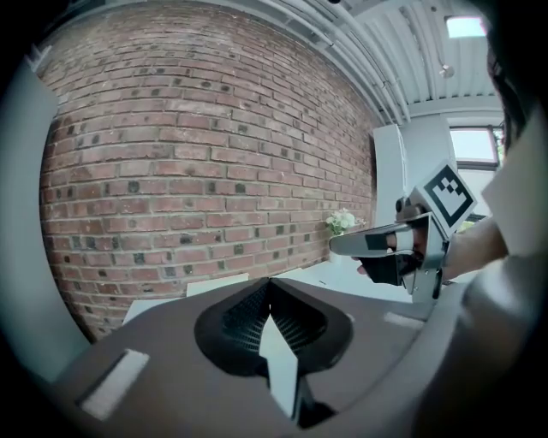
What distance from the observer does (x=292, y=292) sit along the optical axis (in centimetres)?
8.1

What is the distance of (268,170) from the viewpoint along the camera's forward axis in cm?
52.2

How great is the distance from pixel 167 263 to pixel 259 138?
0.589 metres

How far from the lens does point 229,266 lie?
0.483 m

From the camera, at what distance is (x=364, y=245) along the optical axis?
133 mm

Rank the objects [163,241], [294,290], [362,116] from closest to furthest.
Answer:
1. [294,290]
2. [163,241]
3. [362,116]

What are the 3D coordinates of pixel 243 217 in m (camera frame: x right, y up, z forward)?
(-0.110, 0.001, 0.492)

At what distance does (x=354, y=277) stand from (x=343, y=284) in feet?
0.328

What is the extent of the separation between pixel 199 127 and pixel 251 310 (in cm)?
53.4

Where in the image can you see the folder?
[219,284]

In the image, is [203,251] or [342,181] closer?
[203,251]

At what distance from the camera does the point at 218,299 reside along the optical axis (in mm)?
71

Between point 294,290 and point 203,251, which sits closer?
point 294,290

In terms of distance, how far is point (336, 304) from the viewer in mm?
64

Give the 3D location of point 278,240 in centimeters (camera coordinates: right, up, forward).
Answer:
(3.0, -10.7, 59.2)

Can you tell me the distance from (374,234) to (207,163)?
482mm

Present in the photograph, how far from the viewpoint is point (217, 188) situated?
16.92 inches

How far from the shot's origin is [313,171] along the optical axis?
25.97 inches
